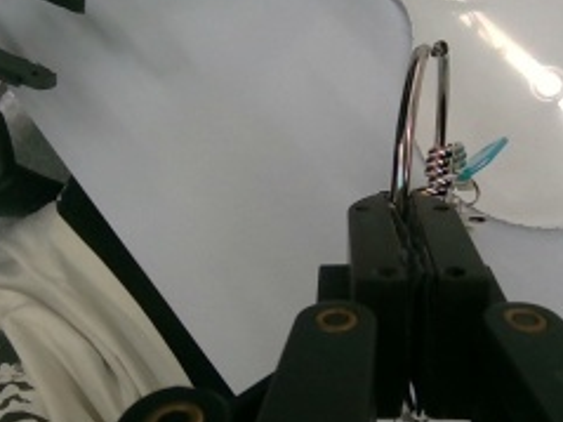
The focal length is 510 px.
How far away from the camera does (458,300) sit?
0.078 meters

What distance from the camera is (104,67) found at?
1.431 ft

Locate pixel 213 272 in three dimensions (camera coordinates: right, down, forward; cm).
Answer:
(-5.0, 4.6, 39.5)

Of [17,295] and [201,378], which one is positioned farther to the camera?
[17,295]

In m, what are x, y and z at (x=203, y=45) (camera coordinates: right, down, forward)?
(-0.057, -0.124, 0.395)

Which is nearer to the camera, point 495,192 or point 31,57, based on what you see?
point 495,192

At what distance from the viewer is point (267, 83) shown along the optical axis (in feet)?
1.222

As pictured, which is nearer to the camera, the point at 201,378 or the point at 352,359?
the point at 352,359

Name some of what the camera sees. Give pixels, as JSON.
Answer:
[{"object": "ring", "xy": [406, 123]}]

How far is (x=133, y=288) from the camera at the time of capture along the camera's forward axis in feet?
1.638

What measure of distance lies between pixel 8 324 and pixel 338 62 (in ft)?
1.253

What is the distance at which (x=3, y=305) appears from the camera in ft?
1.709

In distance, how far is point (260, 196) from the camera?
1.235ft

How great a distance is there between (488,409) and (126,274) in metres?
0.466

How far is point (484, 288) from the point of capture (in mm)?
77

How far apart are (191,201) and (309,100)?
0.120 metres

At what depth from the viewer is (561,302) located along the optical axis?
0.288m

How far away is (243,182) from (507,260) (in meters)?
0.192
